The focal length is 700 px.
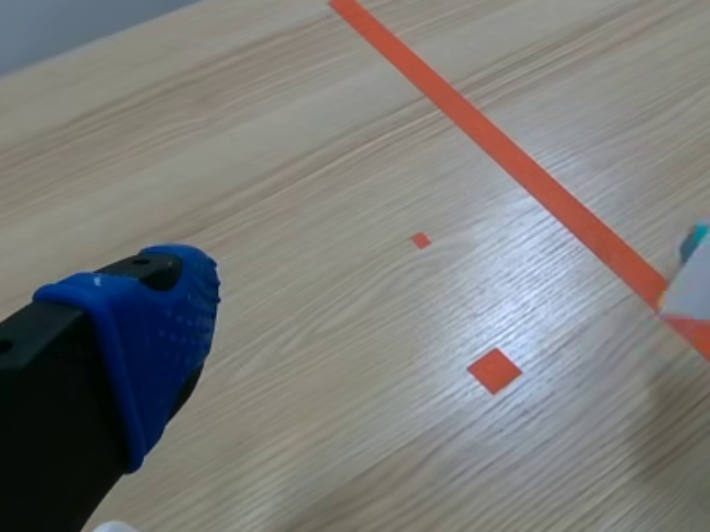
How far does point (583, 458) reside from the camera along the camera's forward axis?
0.32 m

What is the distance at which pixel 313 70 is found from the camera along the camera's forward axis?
499mm

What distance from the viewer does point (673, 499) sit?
30.5 centimetres

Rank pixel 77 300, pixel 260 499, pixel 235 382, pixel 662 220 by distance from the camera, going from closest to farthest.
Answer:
1. pixel 77 300
2. pixel 260 499
3. pixel 235 382
4. pixel 662 220

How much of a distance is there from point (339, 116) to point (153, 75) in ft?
0.47

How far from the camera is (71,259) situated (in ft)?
1.37

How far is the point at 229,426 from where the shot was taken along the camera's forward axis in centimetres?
34.9

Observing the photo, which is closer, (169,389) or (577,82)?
(169,389)

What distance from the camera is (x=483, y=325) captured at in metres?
0.37

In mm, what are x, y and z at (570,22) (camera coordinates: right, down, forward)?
(162, -184, 506)

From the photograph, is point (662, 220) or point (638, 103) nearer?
point (662, 220)

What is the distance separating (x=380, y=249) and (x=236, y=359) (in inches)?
3.96

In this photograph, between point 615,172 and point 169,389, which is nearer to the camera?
point 169,389

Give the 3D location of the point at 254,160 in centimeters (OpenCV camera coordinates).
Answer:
(-6.3, -6.8, 45.2)

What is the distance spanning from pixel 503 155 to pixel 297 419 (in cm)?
20.8

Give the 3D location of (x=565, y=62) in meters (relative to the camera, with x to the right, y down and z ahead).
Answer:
(0.149, -0.144, 0.480)

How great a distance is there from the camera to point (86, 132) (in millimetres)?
481

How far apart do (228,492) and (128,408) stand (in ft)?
0.81

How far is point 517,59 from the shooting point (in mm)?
487

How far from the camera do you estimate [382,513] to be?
31.7 cm

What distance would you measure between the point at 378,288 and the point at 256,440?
10.4 cm

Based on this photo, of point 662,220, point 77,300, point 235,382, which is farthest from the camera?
point 662,220
